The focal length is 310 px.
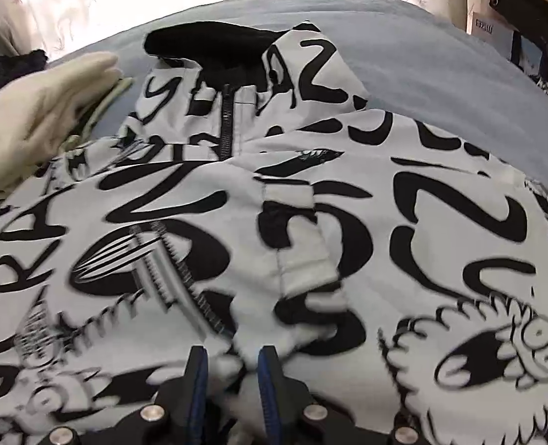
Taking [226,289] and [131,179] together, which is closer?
[226,289]

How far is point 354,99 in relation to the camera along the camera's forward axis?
0.871 ft

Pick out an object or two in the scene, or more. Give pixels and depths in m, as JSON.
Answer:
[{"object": "zipper", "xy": [226, 124], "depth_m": 0.279}]

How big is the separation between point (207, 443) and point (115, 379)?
0.175 feet

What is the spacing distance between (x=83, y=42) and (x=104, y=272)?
1.272 metres

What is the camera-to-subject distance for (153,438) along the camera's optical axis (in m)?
0.058

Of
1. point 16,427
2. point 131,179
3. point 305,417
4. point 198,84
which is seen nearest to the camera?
point 305,417

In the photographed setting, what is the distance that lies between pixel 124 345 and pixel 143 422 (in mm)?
78

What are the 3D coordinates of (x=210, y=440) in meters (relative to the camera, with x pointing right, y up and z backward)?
(-0.025, -0.095, -0.105)

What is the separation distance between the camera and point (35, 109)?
0.257m

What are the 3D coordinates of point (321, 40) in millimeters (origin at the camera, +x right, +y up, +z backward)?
(61, 213, -303)

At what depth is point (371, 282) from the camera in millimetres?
157

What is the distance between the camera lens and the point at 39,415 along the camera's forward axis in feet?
0.327

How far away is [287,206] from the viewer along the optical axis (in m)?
0.174

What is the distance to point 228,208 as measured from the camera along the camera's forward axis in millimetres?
179

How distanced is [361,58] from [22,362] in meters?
0.504

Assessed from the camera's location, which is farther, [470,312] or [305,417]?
[470,312]

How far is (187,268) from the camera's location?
148 millimetres
